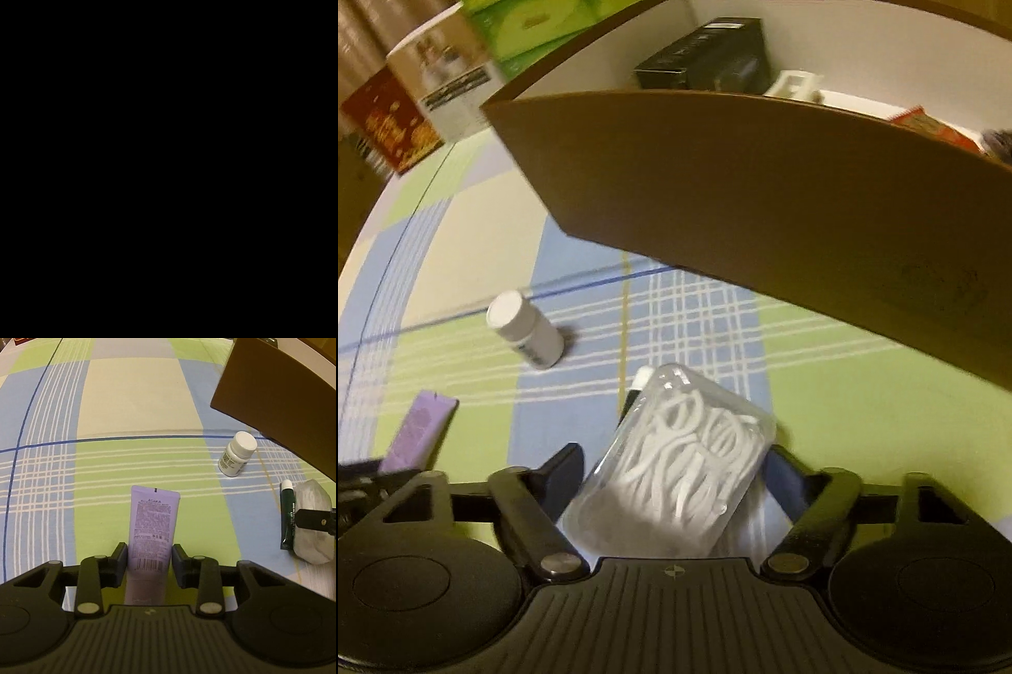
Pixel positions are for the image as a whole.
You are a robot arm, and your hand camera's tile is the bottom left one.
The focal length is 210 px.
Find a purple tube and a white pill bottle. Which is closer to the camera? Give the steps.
Purple tube: at (151, 527), depth ≈ 12.6 cm
White pill bottle: at (237, 453), depth ≈ 18.4 cm
Comparison: 12.6 < 18.4
Closer to the camera: purple tube
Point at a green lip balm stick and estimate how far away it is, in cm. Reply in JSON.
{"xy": [288, 515], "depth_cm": 18.9}
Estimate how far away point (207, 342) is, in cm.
34.5
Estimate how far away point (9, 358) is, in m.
0.266
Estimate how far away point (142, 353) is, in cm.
29.1
